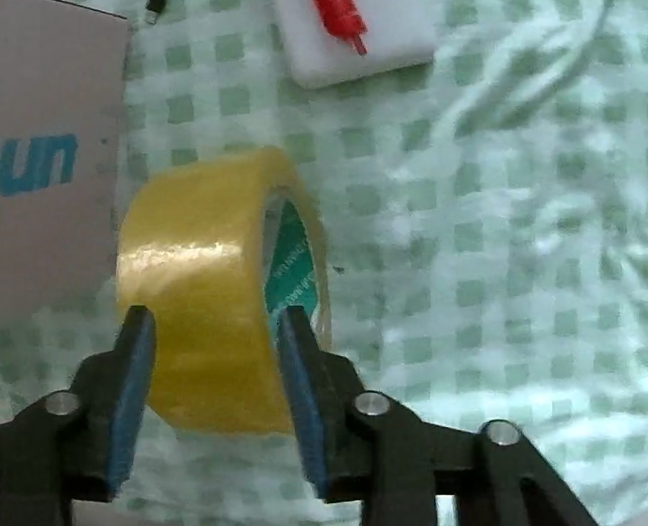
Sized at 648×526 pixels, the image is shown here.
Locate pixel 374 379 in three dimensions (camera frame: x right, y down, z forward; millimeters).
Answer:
(30, 64, 240)

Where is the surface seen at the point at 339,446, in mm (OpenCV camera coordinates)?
(4, 34, 77)

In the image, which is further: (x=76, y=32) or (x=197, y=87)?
(x=197, y=87)

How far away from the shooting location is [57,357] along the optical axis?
10.53 inches

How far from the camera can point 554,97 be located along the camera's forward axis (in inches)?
7.18

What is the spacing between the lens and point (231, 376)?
0.131 meters

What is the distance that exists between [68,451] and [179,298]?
6.8 cm

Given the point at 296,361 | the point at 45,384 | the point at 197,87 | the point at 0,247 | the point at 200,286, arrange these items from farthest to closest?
the point at 45,384 > the point at 197,87 > the point at 0,247 > the point at 200,286 > the point at 296,361

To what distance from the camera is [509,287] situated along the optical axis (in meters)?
0.217

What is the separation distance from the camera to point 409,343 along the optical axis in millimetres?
232

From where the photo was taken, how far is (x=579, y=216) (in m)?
0.201

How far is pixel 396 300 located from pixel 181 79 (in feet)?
0.518

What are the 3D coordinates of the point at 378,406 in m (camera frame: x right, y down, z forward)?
(0.012, 0.028, 0.085)

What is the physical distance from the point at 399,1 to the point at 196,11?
0.340 ft

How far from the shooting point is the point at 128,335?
9.7 centimetres

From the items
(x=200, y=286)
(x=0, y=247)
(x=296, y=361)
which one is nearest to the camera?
(x=296, y=361)

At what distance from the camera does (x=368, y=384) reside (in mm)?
241

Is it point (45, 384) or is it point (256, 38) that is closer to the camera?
point (256, 38)

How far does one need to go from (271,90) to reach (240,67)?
0.064ft

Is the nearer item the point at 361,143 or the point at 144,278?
the point at 144,278

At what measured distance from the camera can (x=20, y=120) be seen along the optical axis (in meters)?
0.143

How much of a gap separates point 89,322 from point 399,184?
0.206 metres

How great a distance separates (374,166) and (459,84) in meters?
0.057
